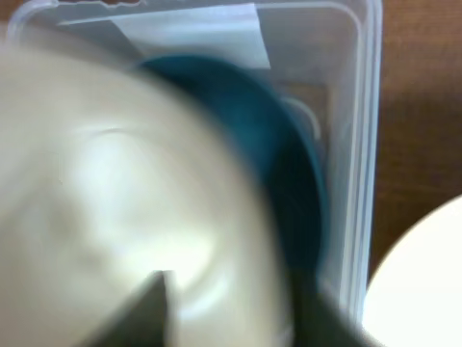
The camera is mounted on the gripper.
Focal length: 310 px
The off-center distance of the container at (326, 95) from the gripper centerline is 2.8 in to the right.
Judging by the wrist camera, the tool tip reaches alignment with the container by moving up.
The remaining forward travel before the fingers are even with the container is 5.6 in.
